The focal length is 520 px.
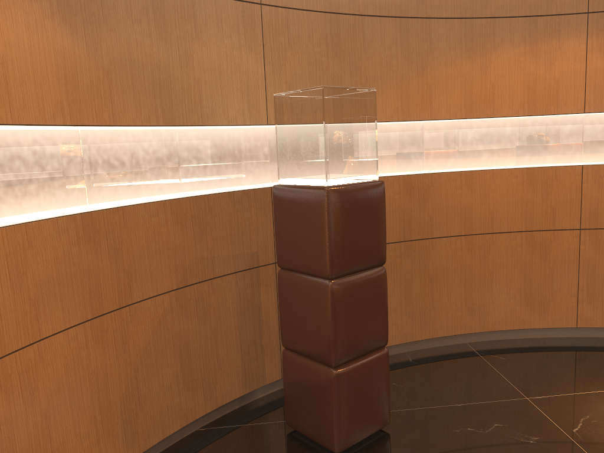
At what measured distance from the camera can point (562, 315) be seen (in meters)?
4.35

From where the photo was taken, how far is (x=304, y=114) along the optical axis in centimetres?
272

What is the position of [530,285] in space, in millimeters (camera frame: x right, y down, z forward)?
(1886, 484, 4315)

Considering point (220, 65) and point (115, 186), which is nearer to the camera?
point (115, 186)

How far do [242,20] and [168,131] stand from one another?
2.89 feet

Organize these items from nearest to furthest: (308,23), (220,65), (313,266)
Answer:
(313,266)
(220,65)
(308,23)

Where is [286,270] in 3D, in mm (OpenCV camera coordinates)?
(-90, 252, 3002)

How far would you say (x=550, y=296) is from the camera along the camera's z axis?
433cm

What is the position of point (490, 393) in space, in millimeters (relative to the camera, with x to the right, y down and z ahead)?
(1272, 1125, 3531)

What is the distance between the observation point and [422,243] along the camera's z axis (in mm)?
4124

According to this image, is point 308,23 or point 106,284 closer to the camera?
point 106,284

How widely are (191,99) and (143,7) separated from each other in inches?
20.9

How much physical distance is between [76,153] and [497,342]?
3.56 meters

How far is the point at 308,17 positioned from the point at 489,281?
2501 millimetres

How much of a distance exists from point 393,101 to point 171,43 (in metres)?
1.73

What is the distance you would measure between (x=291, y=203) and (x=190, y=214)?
63 centimetres

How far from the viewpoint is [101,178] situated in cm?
255

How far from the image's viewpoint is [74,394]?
2.44m

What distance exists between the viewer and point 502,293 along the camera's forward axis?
4.32 m

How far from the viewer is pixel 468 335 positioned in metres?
4.40

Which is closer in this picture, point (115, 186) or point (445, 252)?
point (115, 186)

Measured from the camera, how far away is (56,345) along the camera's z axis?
7.70 ft

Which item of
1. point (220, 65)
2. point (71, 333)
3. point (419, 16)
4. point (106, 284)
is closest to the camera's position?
point (71, 333)
